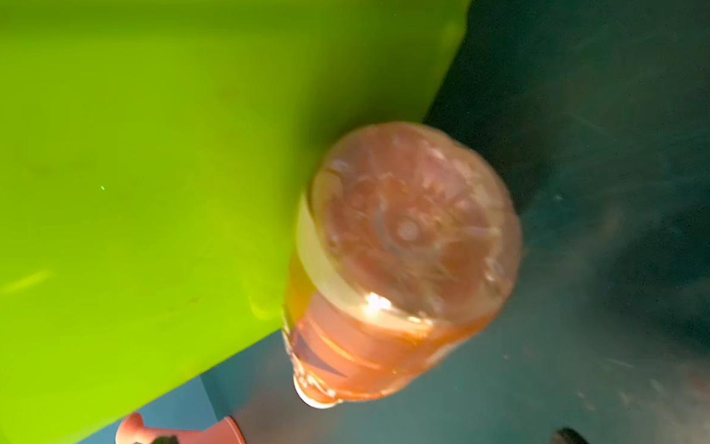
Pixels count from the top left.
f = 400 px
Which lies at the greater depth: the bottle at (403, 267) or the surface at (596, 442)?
the surface at (596, 442)
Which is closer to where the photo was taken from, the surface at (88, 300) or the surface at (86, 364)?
the surface at (88, 300)
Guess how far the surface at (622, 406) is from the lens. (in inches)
4.5 in
